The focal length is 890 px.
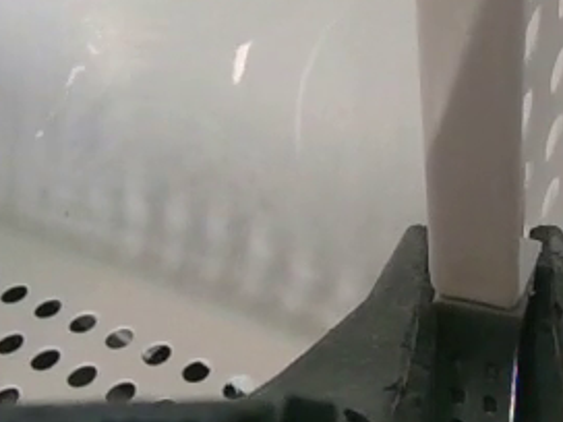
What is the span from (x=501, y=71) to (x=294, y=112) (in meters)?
0.142

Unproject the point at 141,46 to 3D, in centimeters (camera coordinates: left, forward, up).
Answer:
(3.7, 25.6, 4.5)

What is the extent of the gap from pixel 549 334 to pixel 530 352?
16 mm

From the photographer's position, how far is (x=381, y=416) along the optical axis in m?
0.076

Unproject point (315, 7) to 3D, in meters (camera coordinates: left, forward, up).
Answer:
(-0.008, 0.211, 0.048)

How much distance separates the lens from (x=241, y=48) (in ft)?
0.766

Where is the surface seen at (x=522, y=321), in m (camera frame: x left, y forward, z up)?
(-0.030, 0.110, -0.014)

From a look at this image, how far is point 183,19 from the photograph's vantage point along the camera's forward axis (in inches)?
9.47

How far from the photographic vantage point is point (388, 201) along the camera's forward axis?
0.747 ft

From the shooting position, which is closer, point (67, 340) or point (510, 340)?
point (510, 340)

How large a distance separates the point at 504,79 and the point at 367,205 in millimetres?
141

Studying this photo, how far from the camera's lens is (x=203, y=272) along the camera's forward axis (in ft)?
0.955

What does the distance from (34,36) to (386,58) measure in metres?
0.123

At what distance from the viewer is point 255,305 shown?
0.285 meters

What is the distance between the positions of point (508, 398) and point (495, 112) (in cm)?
4.2

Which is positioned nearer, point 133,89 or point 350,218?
point 350,218

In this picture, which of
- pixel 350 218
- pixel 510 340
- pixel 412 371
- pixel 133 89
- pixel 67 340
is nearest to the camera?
pixel 412 371

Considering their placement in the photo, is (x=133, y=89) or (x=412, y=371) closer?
(x=412, y=371)

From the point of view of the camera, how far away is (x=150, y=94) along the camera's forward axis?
0.264 metres

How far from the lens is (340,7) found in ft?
0.676

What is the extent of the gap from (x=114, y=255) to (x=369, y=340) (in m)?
0.225

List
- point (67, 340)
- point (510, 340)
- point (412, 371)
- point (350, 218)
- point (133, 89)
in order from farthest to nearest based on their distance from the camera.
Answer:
1. point (67, 340)
2. point (133, 89)
3. point (350, 218)
4. point (510, 340)
5. point (412, 371)

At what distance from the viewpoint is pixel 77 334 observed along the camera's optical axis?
294 millimetres
